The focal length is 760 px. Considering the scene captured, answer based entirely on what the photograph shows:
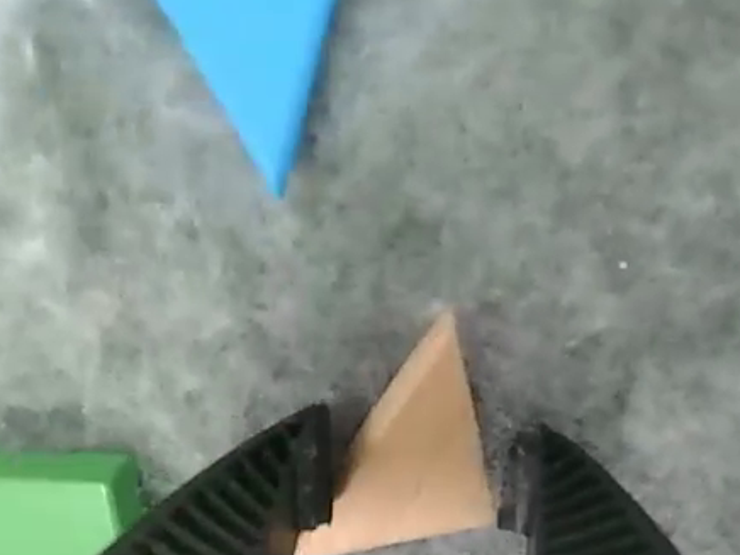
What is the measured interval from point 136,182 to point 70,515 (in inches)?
1.95

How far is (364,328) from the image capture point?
114mm

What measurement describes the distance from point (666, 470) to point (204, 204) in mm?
81

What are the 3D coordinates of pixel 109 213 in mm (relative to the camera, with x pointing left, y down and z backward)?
(37, -9, -111)

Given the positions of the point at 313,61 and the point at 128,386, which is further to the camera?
the point at 128,386

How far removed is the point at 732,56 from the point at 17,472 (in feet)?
0.380

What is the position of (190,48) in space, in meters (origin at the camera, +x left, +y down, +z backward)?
(0.022, -0.028, -0.097)

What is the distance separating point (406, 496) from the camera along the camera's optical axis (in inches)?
4.56

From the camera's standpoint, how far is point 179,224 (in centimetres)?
11.1

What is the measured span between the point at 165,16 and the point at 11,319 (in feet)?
0.167

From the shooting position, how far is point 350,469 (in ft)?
0.380

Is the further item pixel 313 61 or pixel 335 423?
pixel 335 423

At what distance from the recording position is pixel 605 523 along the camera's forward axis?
0.319ft

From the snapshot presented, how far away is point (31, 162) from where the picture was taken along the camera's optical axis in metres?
0.109

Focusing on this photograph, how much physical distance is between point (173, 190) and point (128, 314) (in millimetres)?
20

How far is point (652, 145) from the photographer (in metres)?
0.104

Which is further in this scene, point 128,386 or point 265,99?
point 128,386

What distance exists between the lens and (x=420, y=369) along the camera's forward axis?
0.112m

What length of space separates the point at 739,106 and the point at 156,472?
0.333 feet

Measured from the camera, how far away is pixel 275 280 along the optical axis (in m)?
0.112

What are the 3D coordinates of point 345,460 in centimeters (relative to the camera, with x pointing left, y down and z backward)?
(0.4, 2.9, -11.8)
